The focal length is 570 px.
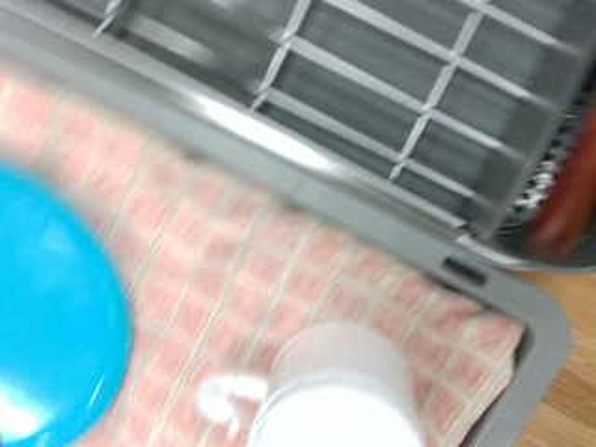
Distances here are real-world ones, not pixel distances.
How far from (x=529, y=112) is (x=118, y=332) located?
22.5 cm

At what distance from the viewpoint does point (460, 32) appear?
31.4cm

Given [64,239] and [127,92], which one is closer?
[127,92]

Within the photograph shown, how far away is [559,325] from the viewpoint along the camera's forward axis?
24.8 cm

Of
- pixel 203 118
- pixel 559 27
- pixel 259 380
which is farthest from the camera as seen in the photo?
pixel 559 27

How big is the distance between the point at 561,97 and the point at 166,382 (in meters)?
0.221

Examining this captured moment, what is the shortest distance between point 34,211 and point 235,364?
12.2cm

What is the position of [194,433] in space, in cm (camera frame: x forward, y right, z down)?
(28.7, -5.7, 10.5)

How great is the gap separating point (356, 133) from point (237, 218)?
0.097 metres

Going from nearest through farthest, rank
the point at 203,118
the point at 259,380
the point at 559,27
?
the point at 203,118 → the point at 259,380 → the point at 559,27

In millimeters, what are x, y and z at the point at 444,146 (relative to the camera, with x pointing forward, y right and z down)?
(321, 77, -43)

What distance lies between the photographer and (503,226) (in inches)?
12.15

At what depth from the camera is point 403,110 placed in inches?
12.71

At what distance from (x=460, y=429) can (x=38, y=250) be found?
21.7cm

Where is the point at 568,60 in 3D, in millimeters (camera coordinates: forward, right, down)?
(237, 108, -67)

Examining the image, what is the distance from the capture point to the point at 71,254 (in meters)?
0.278

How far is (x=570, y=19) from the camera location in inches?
11.32

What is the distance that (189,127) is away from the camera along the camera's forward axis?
0.808ft

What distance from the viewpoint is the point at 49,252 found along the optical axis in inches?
10.98

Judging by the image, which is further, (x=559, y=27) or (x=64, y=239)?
(x=559, y=27)

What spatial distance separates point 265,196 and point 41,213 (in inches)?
4.22

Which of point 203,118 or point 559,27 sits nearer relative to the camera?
point 203,118

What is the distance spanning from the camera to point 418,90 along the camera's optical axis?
1.054ft
